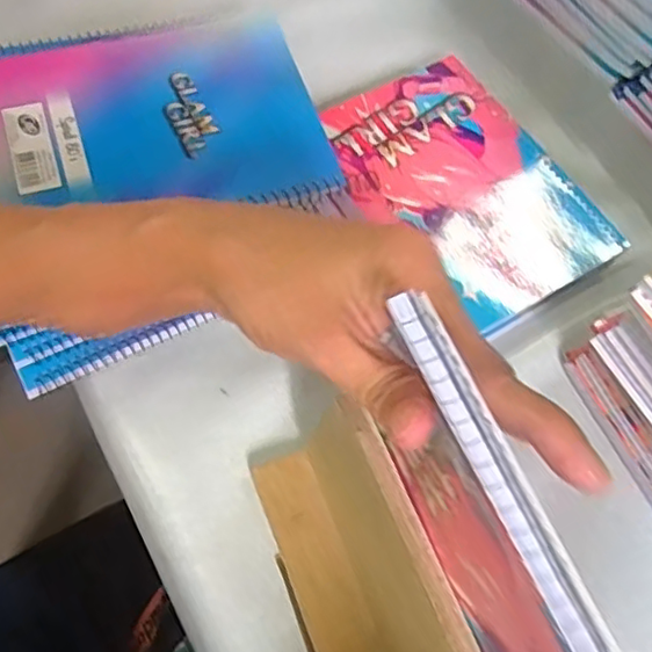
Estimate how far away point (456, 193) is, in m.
0.47
